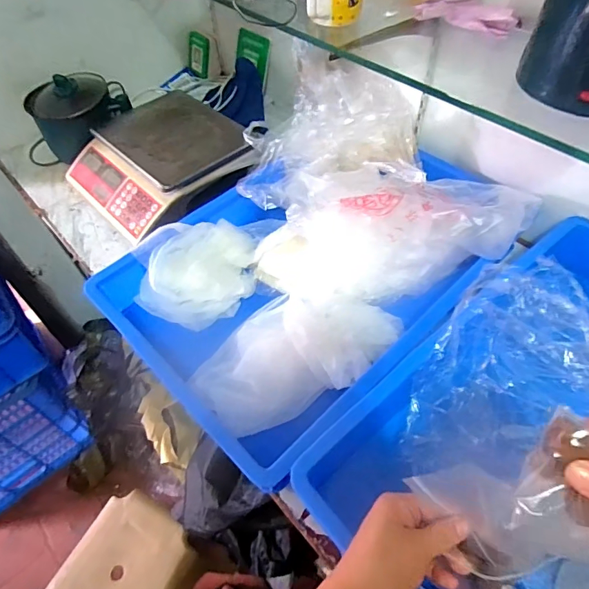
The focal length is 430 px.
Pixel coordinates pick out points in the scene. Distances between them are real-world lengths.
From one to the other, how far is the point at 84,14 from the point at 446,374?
1123 millimetres

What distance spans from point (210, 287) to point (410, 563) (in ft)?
1.500

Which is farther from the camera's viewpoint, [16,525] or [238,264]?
[16,525]

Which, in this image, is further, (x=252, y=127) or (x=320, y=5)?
(x=252, y=127)

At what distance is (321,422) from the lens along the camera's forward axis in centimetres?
50.5

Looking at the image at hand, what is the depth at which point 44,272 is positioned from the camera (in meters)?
1.234

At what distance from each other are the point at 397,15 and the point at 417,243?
31.5 centimetres

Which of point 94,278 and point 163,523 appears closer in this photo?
point 94,278

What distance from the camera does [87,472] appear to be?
3.765 ft

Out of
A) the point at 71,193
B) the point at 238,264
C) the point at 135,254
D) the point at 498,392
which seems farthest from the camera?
the point at 71,193

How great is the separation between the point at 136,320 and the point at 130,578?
1.728ft

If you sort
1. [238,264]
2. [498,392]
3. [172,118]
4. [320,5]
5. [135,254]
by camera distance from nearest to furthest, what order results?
1. [498,392]
2. [320,5]
3. [135,254]
4. [238,264]
5. [172,118]

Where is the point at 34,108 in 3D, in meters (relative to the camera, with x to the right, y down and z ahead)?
(-0.535, -0.382, 0.892)

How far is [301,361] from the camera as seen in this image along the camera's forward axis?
1.821 feet

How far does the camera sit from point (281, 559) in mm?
794

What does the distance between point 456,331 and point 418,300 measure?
0.138 m

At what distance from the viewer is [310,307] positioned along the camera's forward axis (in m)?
0.622

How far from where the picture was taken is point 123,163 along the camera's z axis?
2.701 feet

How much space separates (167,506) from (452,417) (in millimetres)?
641

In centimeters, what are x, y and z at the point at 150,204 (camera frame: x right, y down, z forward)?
(-26.0, -16.2, 78.1)

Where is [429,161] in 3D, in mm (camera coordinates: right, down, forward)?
(235, -233, 757)

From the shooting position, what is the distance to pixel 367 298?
2.226ft

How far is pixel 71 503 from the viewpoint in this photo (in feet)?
3.815
